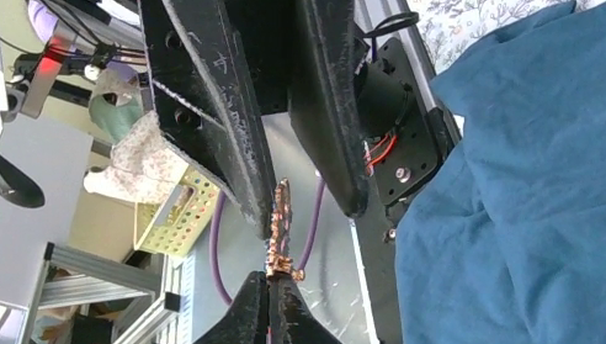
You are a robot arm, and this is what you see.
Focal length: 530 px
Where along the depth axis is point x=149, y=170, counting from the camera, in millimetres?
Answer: 866 mm from the camera.
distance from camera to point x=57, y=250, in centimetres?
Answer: 210.2 cm from the camera.
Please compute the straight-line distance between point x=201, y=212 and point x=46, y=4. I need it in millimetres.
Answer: I get 363 mm.
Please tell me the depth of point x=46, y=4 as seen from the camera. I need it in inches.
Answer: The camera is 28.4 in from point x=46, y=4.
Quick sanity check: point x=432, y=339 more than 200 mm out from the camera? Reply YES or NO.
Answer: YES
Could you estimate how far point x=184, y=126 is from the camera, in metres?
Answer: About 0.202 m.
